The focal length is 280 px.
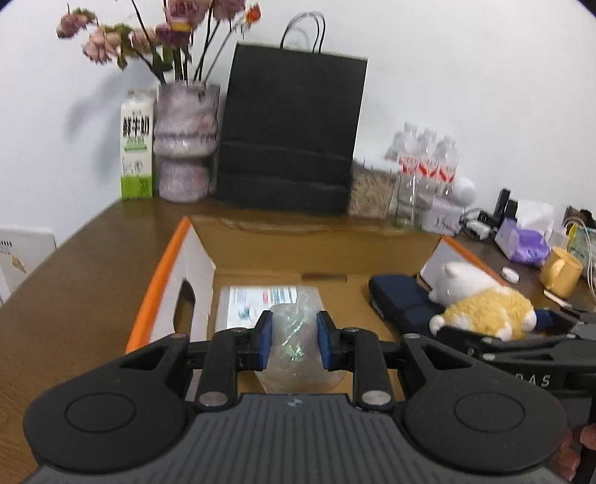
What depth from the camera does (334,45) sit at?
19.43 inches

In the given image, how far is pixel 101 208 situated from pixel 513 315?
83.5 centimetres

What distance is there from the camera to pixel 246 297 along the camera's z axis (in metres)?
0.219

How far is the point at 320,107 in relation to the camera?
0.465 meters

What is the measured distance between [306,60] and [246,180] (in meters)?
0.259

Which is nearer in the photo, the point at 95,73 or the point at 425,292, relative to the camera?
the point at 425,292

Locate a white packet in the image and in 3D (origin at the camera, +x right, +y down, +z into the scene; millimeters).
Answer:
(253, 302), at (-33, 41, 215)

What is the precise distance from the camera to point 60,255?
11.45 inches

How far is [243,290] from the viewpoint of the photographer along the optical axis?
22.6cm

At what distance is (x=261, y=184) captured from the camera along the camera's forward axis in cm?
51.6

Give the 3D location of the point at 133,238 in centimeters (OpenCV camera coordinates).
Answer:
(-24.1, -1.6, 36.7)

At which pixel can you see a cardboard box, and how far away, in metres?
(261, 257), 0.314 metres

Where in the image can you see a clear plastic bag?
(294, 335)

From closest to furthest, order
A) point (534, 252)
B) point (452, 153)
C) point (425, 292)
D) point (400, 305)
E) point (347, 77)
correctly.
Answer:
point (400, 305) < point (425, 292) < point (347, 77) < point (534, 252) < point (452, 153)

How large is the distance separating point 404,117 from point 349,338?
63.8cm

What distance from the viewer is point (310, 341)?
13.2cm

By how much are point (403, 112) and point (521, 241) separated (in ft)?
1.352

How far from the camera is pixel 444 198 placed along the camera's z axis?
2.012 feet

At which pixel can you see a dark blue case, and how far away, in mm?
(399, 302), 266 mm

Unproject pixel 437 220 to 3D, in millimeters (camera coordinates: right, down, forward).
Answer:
(319, -65, 567)
